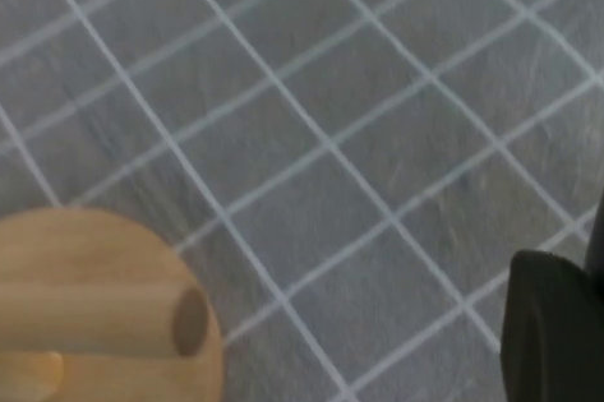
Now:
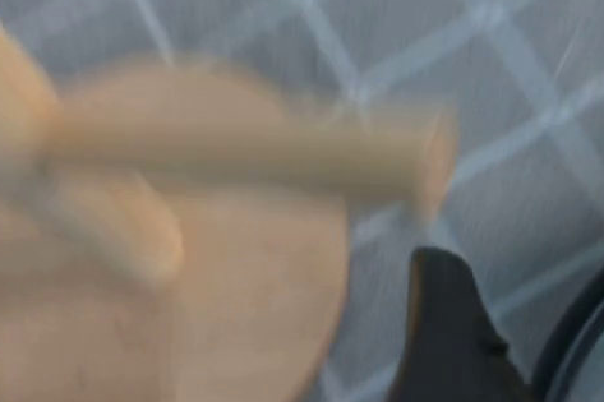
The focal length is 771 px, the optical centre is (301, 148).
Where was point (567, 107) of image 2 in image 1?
[399, 217]
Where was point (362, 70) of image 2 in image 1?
[226, 198]
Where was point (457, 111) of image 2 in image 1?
[309, 228]
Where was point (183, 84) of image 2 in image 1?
[64, 228]
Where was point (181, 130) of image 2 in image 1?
[11, 316]
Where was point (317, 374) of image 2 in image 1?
out of view
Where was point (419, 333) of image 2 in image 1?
on the gripper
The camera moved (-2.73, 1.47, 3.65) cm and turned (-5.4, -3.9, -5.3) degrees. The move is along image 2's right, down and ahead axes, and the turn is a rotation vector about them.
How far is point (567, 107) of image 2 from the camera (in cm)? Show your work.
In image 1: (399, 217)
Lens distortion: small
Corrected for the turn = (399, 217) rotated by (5.4, 3.9, 5.3) degrees = (449, 156)
Disparity in x = 449 - 567 = -118 px
Pixels from centre = 449 - 301 = 148 px
Depth = (focal length * move right - pixels from centre * move ahead) / disparity = (771 * (-2.73) - 148 * 3.65) / (-118) = (-2104.83 - 540.2) / (-118) = -2645.03 / (-118) = 22.4 cm
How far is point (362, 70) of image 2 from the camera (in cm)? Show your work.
In image 1: (226, 198)
Lens distortion: small
Corrected for the turn = (226, 198) rotated by (5.4, 3.9, 5.3) degrees = (278, 121)
Disparity in x = 278 - 362 = -84 px
Pixels from centre = 278 - 301 = -23 px
Depth = (focal length * move right - pixels from centre * move ahead) / disparity = (771 * (-2.73) - (-23) * 3.65) / (-84) = (-2104.83 - (-83.95)) / (-84) = -2020.88 / (-84) = 24.1 cm
